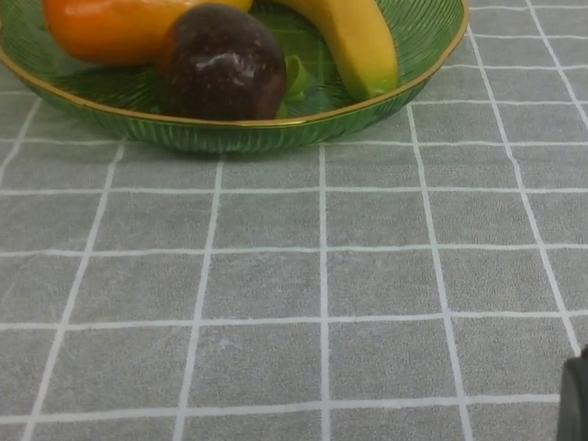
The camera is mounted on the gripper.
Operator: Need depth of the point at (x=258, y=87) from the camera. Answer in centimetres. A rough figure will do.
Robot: 33 centimetres.
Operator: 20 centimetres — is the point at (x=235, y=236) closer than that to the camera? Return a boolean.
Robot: False
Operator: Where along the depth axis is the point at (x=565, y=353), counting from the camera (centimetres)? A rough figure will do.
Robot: 25 centimetres.
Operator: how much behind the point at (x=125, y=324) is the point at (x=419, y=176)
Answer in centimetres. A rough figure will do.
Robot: 6 centimetres.
